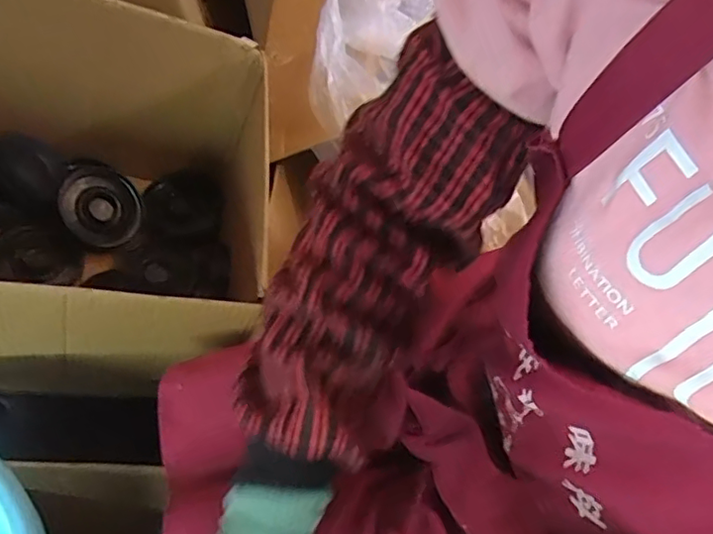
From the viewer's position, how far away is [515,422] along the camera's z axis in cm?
40.2

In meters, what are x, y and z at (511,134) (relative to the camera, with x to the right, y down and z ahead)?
(0.083, -0.071, 0.319)

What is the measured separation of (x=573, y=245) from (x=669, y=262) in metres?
0.047

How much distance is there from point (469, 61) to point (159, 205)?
0.758 meters

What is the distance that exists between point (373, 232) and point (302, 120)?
609mm

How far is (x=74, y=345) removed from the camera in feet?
2.029

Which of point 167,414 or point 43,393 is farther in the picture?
point 43,393

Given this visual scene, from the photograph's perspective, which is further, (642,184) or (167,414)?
(167,414)

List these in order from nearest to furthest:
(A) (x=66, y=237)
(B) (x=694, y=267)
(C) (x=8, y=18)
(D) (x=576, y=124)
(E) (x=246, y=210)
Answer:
(B) (x=694, y=267), (D) (x=576, y=124), (C) (x=8, y=18), (A) (x=66, y=237), (E) (x=246, y=210)

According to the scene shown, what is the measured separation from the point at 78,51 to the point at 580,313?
82.1 cm

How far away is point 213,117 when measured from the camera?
902mm

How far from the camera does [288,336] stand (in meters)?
0.353

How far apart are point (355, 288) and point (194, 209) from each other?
69.0 cm

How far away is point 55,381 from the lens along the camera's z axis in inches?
31.13

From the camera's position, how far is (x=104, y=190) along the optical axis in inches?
36.51

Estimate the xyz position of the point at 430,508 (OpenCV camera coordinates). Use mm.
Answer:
(65, 212, 508)

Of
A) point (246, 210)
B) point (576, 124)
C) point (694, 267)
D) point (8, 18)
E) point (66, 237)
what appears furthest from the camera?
point (246, 210)

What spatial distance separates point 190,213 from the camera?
98.3cm

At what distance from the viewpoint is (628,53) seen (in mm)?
236

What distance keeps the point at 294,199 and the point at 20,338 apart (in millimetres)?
419

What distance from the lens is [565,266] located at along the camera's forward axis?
262mm

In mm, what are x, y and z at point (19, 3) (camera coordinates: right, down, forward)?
(-412, -321, 735)

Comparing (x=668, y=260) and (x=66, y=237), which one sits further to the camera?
(x=66, y=237)
